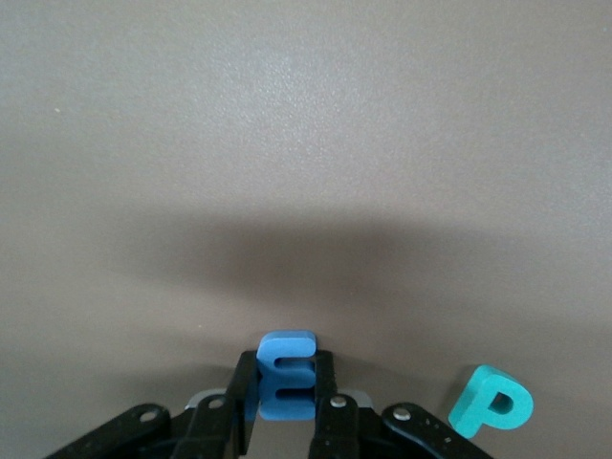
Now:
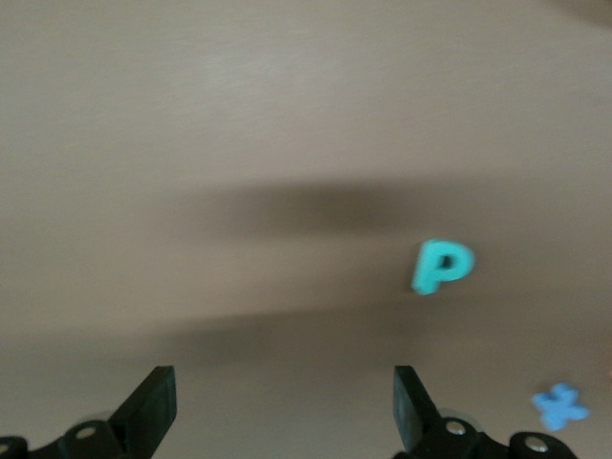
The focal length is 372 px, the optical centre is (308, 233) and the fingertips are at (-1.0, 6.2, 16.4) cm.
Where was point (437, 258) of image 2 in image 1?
[490, 394]
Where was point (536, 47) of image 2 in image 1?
out of view
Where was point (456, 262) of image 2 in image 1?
[512, 407]
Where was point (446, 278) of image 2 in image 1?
[493, 424]
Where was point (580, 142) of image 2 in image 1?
out of view
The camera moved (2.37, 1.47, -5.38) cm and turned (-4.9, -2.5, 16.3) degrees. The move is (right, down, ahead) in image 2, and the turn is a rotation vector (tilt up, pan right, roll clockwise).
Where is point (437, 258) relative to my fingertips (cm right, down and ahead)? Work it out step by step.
In image 1: (490, 394)
Lens distortion: small
With the camera's turn undone = (490, 394) rotated by (4.9, 2.5, -16.3) degrees = (539, 302)
Shift in x = 539 - 437 = 102 px
Pixels from centre = 539 - 308 = 231 px
Depth = (focal length * move right - pixels from centre * move ahead) / shift = (372 * 2.37 - 231 * (-5.38)) / 102 = (881.64 - (-1242.78)) / 102 = 2124.42 / 102 = 20.8 cm
Right of the camera = (x - centre x) * depth / focal length = (437 - 308) * 20.8 / 372 = 7.2 cm
Down from the camera = (y - centre y) * depth / focal length = (258 - 233) * 20.8 / 372 = 1.4 cm
Offset = (right, down, depth) - fingertips = (7.2, 1.4, 20.8) - (-1.0, 6.2, 16.4) = (8.2, -4.8, 4.4) cm
Is that point where the fingertips would close? no
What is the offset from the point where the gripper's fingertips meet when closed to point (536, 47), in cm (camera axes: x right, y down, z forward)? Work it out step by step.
In image 1: out of view, so can't triangulate
Depth by eye ~ 18.6 cm
Right of the camera = (x - centre x) * depth / focal length = (536 - 308) * 18.6 / 372 = 11.4 cm
Down from the camera = (y - centre y) * depth / focal length = (47 - 233) * 18.6 / 372 = -9.3 cm
Offset = (right, down, depth) - fingertips = (11.4, -9.3, 18.6) - (-1.0, 6.2, 16.4) = (12.4, -15.5, 2.2) cm
Is that point where the fingertips would close? no
